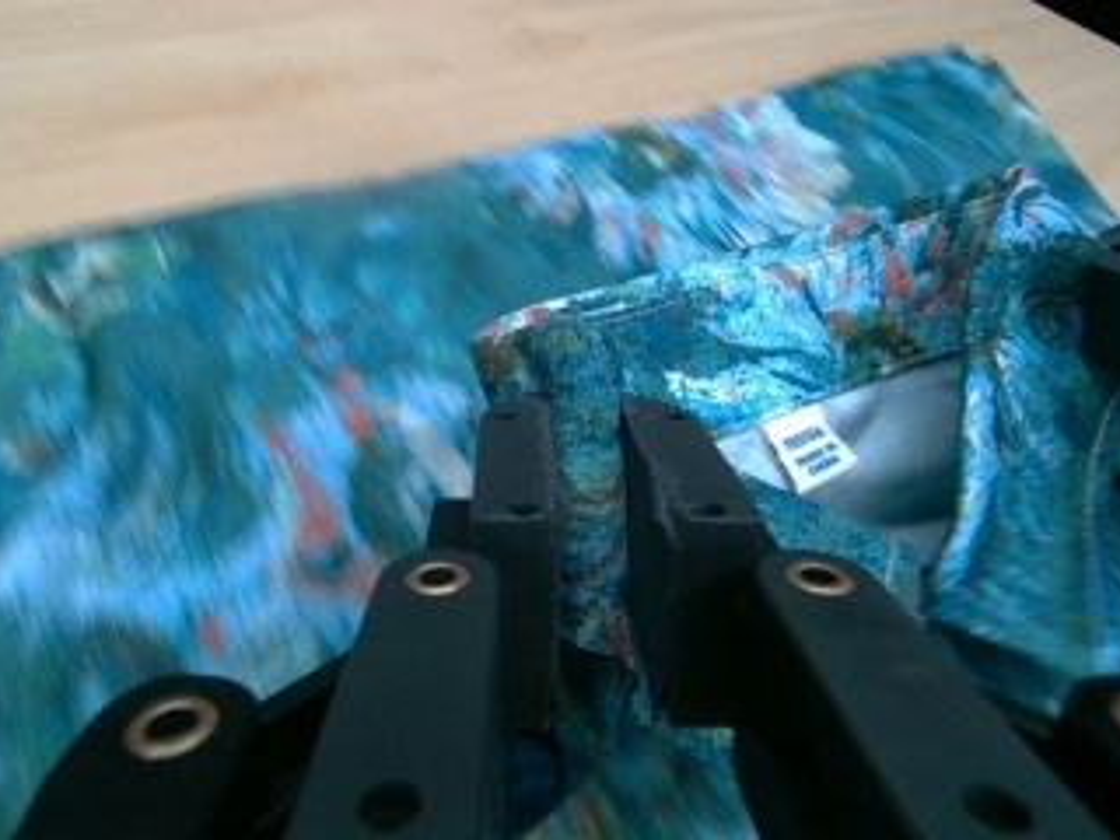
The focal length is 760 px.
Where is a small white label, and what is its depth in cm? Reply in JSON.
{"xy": [813, 453], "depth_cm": 13.3}
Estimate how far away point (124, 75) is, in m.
0.264
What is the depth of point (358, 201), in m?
0.217
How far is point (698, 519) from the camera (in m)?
0.077
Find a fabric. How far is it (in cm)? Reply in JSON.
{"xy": [117, 428], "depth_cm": 16.0}
